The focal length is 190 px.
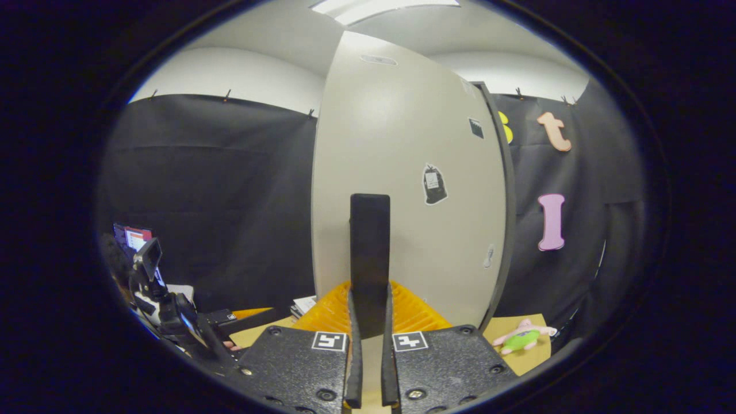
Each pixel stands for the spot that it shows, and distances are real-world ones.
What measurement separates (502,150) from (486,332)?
0.811m

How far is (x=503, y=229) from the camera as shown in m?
0.286

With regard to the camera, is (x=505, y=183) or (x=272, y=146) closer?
(x=505, y=183)

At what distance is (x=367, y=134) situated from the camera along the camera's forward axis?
0.535 feet

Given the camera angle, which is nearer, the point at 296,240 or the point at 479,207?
the point at 479,207

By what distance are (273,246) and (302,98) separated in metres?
1.364

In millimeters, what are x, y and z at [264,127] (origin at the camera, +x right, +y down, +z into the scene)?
(-566, -513, 778)

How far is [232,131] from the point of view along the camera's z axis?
0.663m

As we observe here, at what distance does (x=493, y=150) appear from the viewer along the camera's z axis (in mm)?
276

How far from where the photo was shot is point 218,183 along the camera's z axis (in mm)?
642

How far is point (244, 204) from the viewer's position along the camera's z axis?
739mm

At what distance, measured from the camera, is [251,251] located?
0.755 metres

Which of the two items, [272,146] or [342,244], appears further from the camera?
[272,146]

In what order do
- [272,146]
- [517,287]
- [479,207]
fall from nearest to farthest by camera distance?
[479,207] → [517,287] → [272,146]

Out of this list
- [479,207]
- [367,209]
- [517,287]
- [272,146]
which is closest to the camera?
[367,209]

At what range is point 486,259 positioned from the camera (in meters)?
0.259

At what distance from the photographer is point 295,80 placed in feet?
3.702

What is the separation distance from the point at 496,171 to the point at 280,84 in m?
1.631

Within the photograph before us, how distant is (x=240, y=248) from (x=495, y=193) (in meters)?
0.990

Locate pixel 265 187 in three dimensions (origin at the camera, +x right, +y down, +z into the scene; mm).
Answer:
(-515, -137, 809)

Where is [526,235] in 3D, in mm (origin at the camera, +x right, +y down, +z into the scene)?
(719, 125, 611)

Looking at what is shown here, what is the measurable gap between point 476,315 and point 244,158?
42.99 inches

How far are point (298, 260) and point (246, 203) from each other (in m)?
0.432
